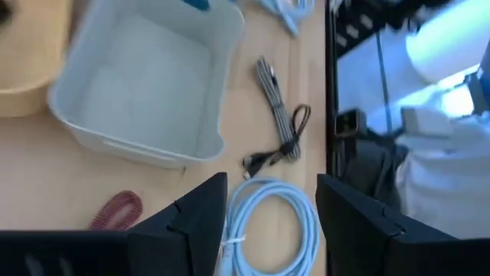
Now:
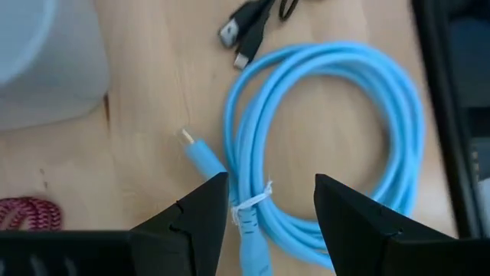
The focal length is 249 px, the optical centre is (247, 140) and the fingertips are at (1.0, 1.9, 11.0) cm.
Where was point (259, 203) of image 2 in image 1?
[238, 245]
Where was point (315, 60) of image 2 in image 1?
[279, 188]
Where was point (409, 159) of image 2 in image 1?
[307, 256]
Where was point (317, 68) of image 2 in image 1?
[279, 192]
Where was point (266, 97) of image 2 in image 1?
[255, 196]
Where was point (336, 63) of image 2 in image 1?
[288, 193]
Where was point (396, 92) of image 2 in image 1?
[309, 218]
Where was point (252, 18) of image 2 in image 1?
[258, 159]
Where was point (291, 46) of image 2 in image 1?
[270, 177]
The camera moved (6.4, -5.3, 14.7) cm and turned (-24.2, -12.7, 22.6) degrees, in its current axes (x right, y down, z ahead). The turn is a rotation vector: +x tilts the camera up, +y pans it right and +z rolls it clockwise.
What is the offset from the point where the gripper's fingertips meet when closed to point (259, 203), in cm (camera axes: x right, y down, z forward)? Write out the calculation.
In image 1: (238, 245)
Lens distortion: small
Without the rotation = (238, 245) rotated by (24.2, 12.7, -22.6) degrees = (311, 123)
Shift in y = 123 - 203 = -80 px
Pixels from centre = 123 - 140 = -17 px
Depth = (focal length · move down - pixels from centre · move ahead) / shift = (249 · (-5.3) - (-17) · 14.7) / (-80) = (-1319.7 - (-249.9)) / (-80) = -1069.8 / (-80) = 13.4 cm
Right of the camera = (x - centre x) · depth / focal length = (259 - 247) · 13.4 / 249 = 0.6 cm
Down from the camera = (y - centre y) · depth / focal length = (203 - 140) · 13.4 / 249 = 3.4 cm
Offset = (right, down, depth) - fingertips = (0.6, 3.4, 13.4) - (1.0, 1.9, 11.0) = (-0.4, 1.5, 2.4) cm
Between the fingers? no
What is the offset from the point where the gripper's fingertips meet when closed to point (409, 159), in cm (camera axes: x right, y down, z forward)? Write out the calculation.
In image 1: (307, 256)
Lens distortion: small
Without the rotation = (307, 256) rotated by (24.2, 12.7, -22.6) degrees = (383, 108)
Shift in y = 108 - 159 = -51 px
Pixels from centre = 108 - 140 = -32 px
Depth = (focal length · move down - pixels from centre · move ahead) / shift = (249 · (-5.3) - (-32) · 14.7) / (-51) = (-1319.7 - (-470.4)) / (-51) = -849.3 / (-51) = 16.7 cm
Right of the camera = (x - centre x) · depth / focal length = (409 - 247) · 16.7 / 249 = 10.9 cm
Down from the camera = (y - centre y) · depth / focal length = (159 - 140) · 16.7 / 249 = 1.3 cm
Offset = (right, down, depth) - fingertips = (10.9, 1.3, 16.7) - (1.0, 1.9, 11.0) = (9.9, -0.6, 5.7) cm
Between the fingers? no
